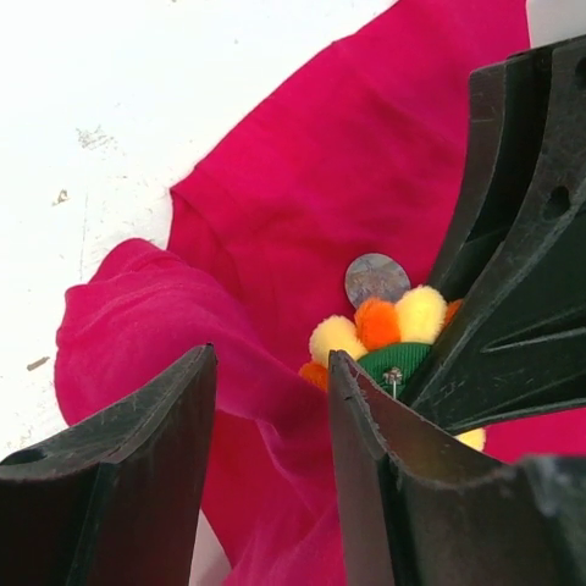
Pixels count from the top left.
> position of the silver disc wrt camera, x forward, y right, z up, units metres?
(0.329, 0.055, 0.015)
